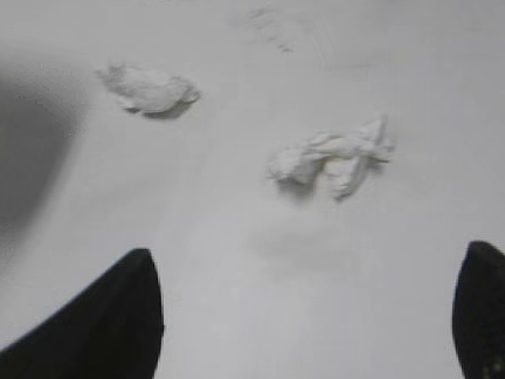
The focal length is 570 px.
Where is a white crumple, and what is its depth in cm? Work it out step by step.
Pixel: (151, 91)
Opposite edges: (102, 81), (195, 100)
Span in pixels = √((195 − 102)² + (100 − 81)²) = 95 px
Real span ≈ 6.9 cm
Distance from the camera = focal length × real span / span in pixels = 570 × 6.9 / 95 = 41.4 cm
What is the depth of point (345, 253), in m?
0.346
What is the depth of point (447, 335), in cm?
31.9
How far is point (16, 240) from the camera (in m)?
0.373
